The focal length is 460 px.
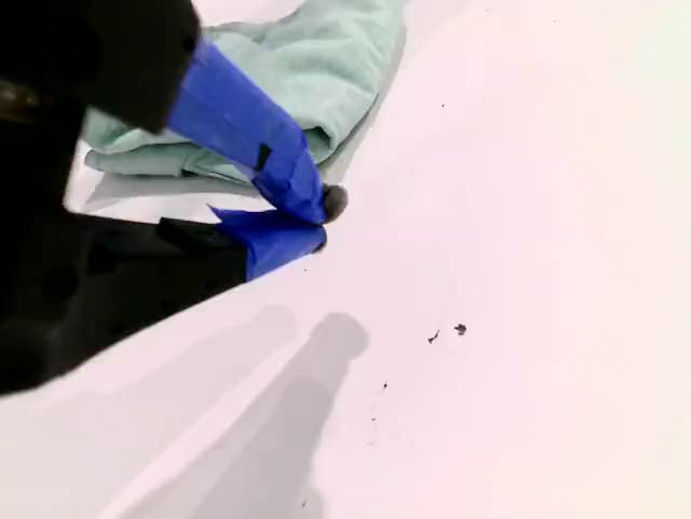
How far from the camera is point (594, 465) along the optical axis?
0.095m

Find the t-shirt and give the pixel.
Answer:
(313, 64)

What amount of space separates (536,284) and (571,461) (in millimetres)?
52

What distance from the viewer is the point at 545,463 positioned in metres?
0.098

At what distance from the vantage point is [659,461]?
0.301 ft

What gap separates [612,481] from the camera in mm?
91

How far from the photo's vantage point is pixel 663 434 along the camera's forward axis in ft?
0.313

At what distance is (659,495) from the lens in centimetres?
8.7

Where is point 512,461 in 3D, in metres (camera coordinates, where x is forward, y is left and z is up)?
(0.100, -0.030, -0.049)

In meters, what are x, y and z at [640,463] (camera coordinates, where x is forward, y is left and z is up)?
(0.092, -0.052, -0.045)

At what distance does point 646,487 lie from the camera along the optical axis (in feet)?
0.291

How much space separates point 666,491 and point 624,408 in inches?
0.73

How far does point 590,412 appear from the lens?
104 millimetres
